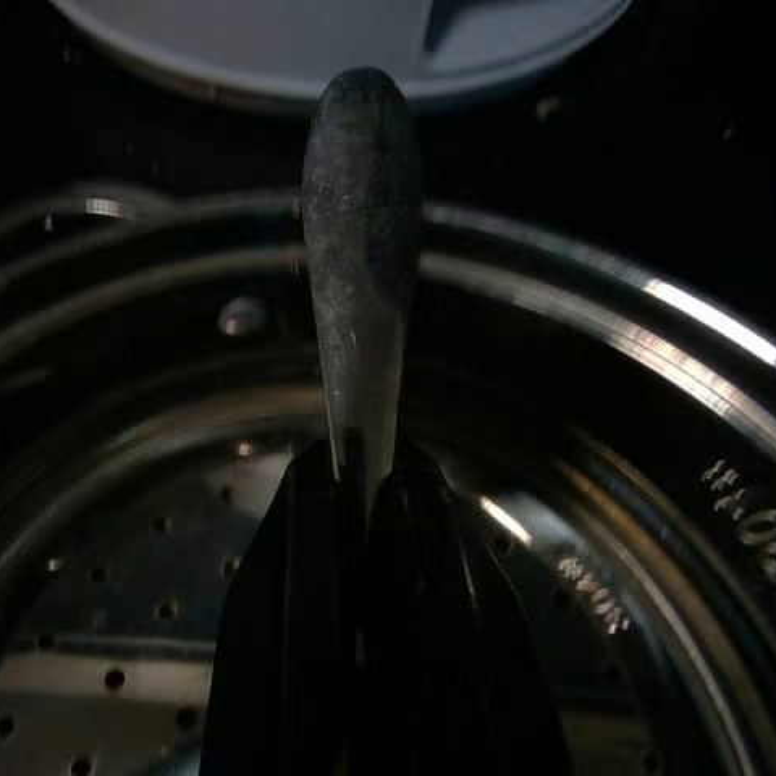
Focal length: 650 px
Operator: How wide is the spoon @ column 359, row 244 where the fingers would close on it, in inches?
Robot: 0.7in
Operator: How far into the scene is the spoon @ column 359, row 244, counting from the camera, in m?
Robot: 0.103m
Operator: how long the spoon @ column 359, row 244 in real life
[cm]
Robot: 6.9cm
